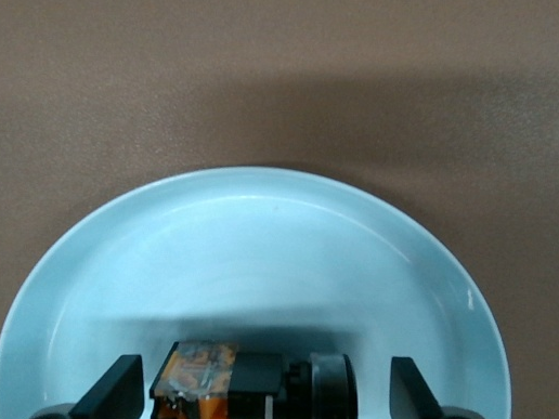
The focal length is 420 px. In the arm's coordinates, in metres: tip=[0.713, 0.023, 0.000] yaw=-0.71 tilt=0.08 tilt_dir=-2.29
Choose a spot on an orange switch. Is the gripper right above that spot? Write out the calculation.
Orange switch: pixel (251, 407)
Spot straight below the gripper: (266, 379)
Error right in the picture ≈ -0.002 m
Error up in the picture ≈ 0.009 m (measured in the arm's xy plane; from this camera angle, the point appears below the landing spot)
Picture right, in the arm's axes = (cos(yaw), sin(yaw)) = (cos(-0.71), sin(-0.71)) = (0.758, -0.652)
Picture up, in the arm's axes = (-sin(yaw), cos(yaw)) = (0.652, 0.758)
Move = error right · picture right + error up · picture up = -0.002 · (0.758, -0.652) + 0.009 · (0.652, 0.758) = (0.004, 0.008) m
Target = tip + move = (0.713, 0.023) + (0.004, 0.008) = (0.717, 0.031) m
Length of the move = √(0.004² + 0.008²) = 0.009 m
Lined up (within 0.02 m)? 0.009 < 0.02, so yes
